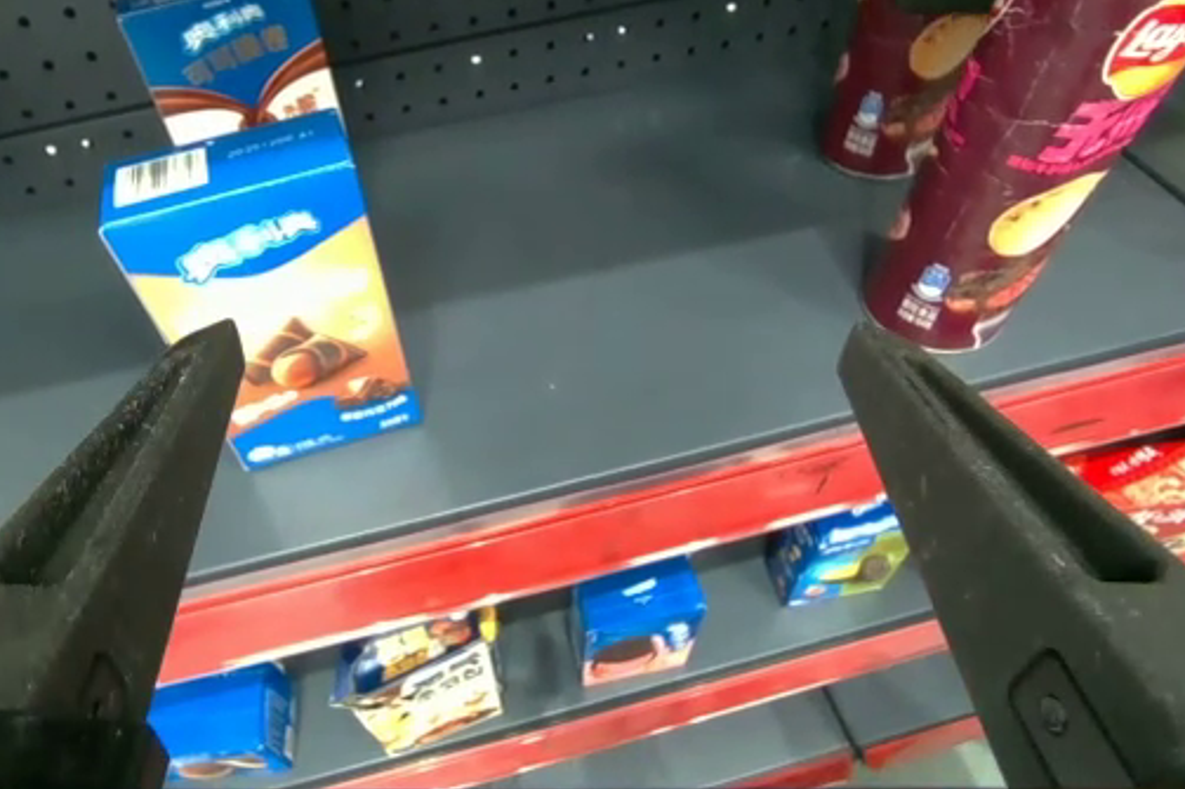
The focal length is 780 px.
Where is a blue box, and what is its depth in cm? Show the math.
Location: (222, 27)
Edges: (143, 73), (316, 28)
Span in pixels = sqrt((316 - 143)**2 + (73 - 28)**2) = 179 px
Real span ~ 8.3 cm
Depth = focal length * real span / span in pixels = 780 * 8.3 / 179 = 36.2 cm
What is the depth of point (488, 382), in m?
0.385
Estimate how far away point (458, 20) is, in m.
0.468
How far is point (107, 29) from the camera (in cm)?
42.5
